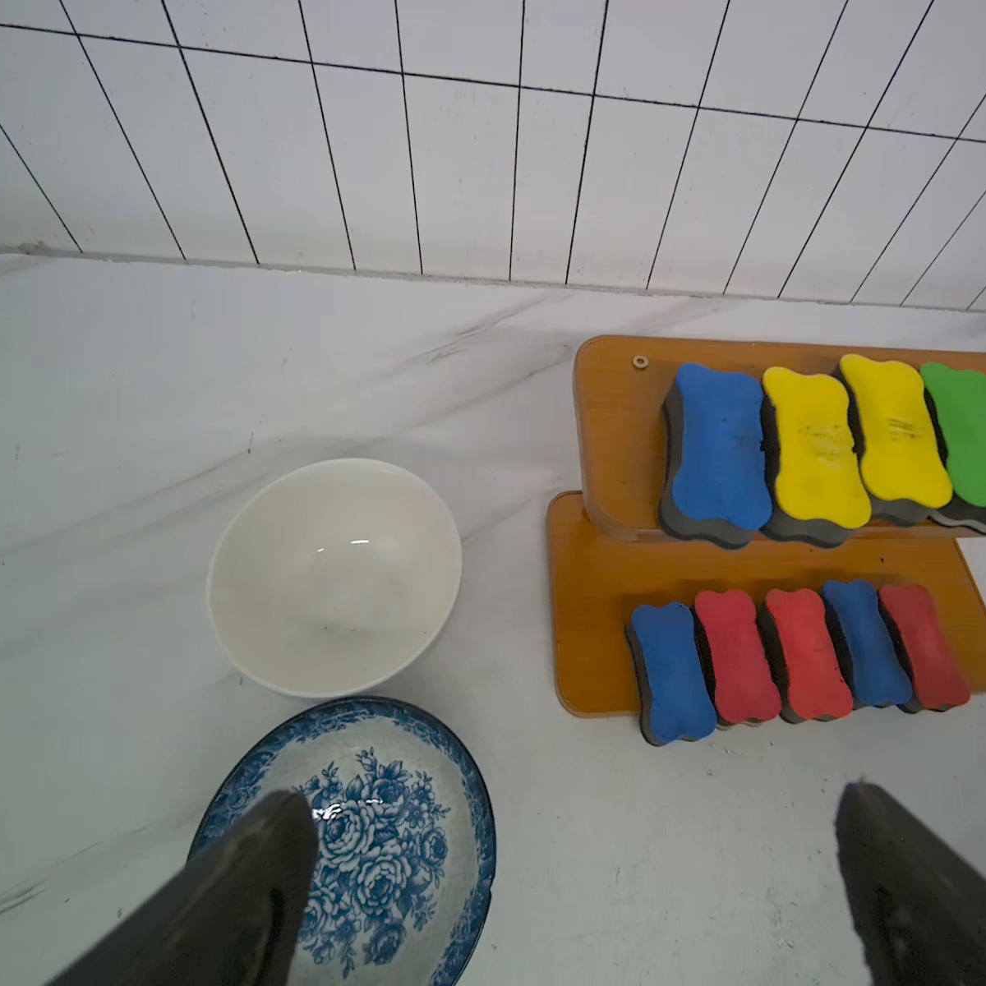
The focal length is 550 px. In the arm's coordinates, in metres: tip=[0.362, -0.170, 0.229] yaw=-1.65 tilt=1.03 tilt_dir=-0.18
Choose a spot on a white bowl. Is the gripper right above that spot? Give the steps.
White bowl: pixel (332, 572)
Where the gripper would land: (494, 837)
Error right in the image ≈ -0.097 m
Error up in the image ≈ 0.126 m
Image right, in the arm's axes = (cos(yaw), sin(yaw)) = (cos(-1.65), sin(-1.65)) = (-0.079, -0.997)
Image up, in the arm's axes = (-sin(yaw), cos(yaw)) = (0.997, -0.079)
Move = error right × image right + error up × image up = -0.097 × (-0.079, -0.997) + 0.126 × (0.997, -0.079) = (0.133, 0.087) m
Target = tip + move = (0.362, -0.170) + (0.133, 0.087) = (0.495, -0.083) m
Length of the move = √(0.133² + 0.087²) = 0.159 m
Lined up (within 0.02 m)? 0.159 ≥ 0.02, so no
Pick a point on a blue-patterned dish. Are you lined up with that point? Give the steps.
Blue-patterned dish: pixel (390, 854)
Where the gripper would land: (494, 837)
Error right in the image ≈ -0.045 m
Error up in the image ≈ -0.006 m
Image right, in the arm's axes = (cos(yaw), sin(yaw)) = (cos(-1.65), sin(-1.65)) = (-0.079, -0.997)
Image up, in the arm's axes = (-sin(yaw), cos(yaw)) = (0.997, -0.079)
Move = error right × image right + error up × image up = -0.045 × (-0.079, -0.997) + (-0.006) × (0.997, -0.079) = (-0.002, 0.045) m
Target = tip + move = (0.362, -0.170) + (-0.002, 0.045) = (0.360, -0.125) m
Length of the move = √((-0.002)² + 0.045²) = 0.045 m
Lined up (within 0.02 m)? 0.045 ≥ 0.02, so no
